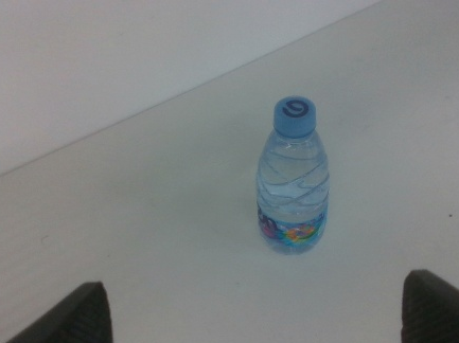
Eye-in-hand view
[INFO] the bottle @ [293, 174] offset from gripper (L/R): 4 centimetres right
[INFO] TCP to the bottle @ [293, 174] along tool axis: 26 centimetres
